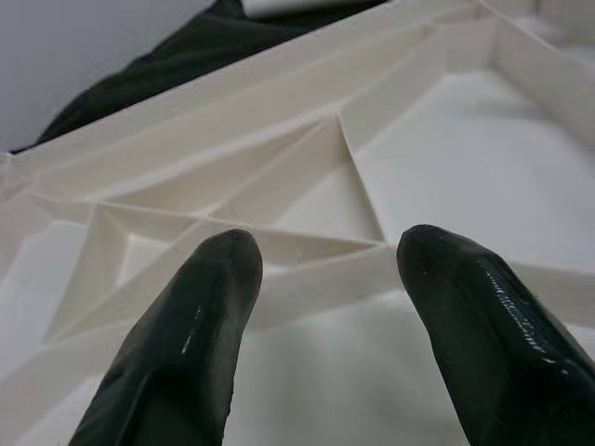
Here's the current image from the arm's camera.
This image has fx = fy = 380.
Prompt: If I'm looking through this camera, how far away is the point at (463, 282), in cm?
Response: 7.0cm

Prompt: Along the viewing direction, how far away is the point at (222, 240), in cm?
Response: 8.6cm

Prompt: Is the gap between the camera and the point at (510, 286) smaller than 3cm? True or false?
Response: false

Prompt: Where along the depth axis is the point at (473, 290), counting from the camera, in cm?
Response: 6.7cm

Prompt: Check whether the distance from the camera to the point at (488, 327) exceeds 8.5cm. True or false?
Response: false

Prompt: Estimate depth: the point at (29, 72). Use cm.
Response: 41.1cm

